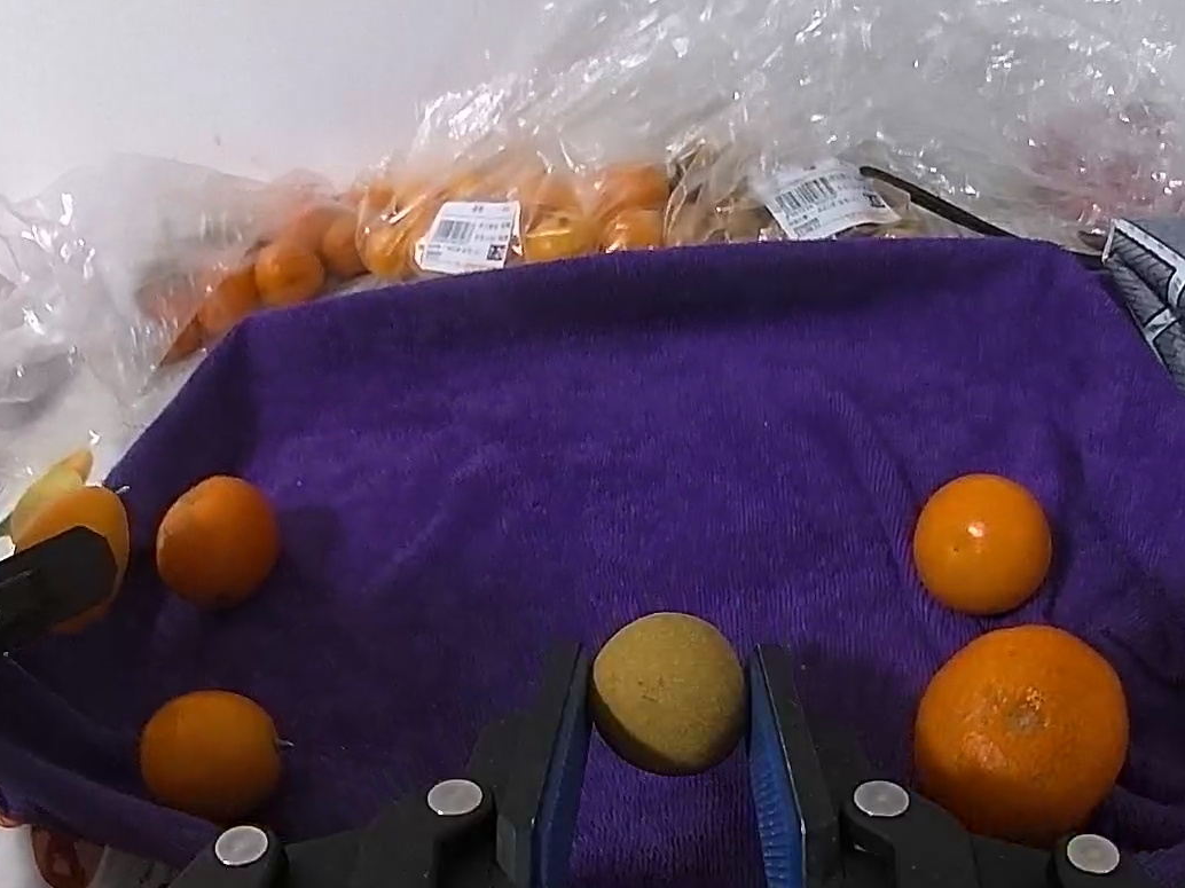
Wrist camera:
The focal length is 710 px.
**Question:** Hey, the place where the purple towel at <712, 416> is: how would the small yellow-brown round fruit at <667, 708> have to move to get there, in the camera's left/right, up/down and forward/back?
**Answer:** 14 mm right / 55 mm up / 114 mm forward.

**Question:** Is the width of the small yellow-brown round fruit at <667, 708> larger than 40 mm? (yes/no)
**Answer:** No.

